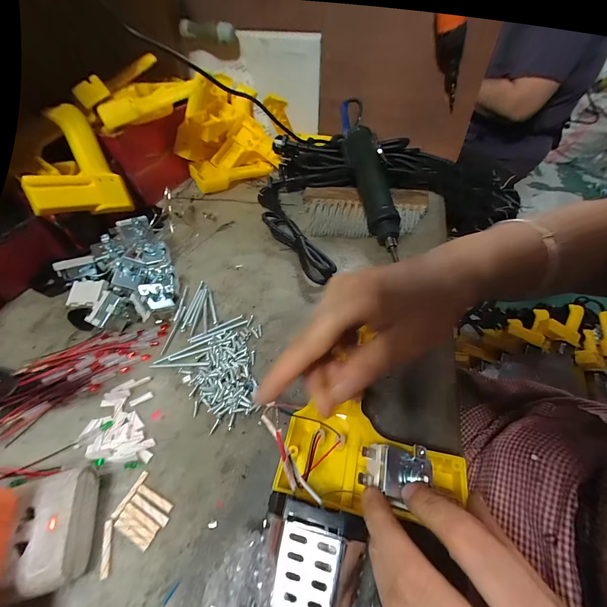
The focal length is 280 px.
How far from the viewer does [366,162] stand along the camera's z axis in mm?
422

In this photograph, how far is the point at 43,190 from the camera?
349mm

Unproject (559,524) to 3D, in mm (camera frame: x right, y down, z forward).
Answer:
(200, 173, 219)

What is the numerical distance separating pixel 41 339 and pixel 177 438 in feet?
0.705

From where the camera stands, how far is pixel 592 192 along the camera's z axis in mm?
1972

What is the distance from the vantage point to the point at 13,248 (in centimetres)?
34.3

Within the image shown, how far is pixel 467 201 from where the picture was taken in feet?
1.598

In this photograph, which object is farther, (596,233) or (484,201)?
(484,201)

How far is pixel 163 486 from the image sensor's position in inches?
8.13

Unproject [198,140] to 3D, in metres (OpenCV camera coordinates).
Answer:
(-0.196, -0.304, 0.521)

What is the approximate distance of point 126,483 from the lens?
21.2cm

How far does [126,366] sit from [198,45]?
1.924ft

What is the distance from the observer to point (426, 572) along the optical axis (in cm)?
11.4

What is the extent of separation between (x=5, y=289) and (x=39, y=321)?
2.91 inches

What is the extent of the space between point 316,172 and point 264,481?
445mm

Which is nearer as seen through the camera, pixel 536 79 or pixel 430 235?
pixel 430 235

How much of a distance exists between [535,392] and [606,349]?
922 mm

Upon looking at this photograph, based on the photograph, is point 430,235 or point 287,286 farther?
point 430,235

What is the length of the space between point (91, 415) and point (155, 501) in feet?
0.336

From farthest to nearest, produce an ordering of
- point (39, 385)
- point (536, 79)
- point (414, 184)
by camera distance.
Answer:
point (536, 79), point (414, 184), point (39, 385)

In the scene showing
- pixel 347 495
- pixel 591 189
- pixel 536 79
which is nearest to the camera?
pixel 347 495

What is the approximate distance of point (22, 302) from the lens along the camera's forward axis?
0.349 meters

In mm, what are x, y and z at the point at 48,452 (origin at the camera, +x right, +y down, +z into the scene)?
(-209, 122, 229)
